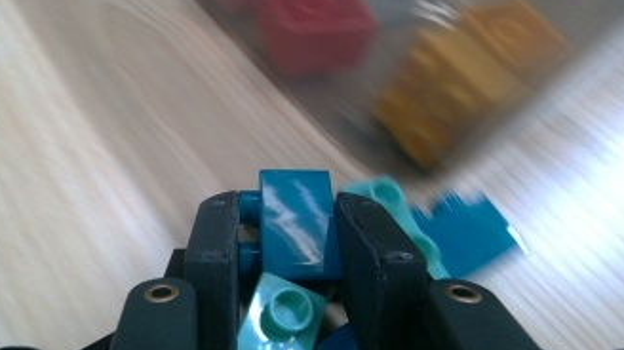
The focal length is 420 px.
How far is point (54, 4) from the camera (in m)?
0.16
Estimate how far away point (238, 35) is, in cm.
16.3
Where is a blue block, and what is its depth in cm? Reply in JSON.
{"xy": [467, 227], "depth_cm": 12.6}
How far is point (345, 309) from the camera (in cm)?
8.5
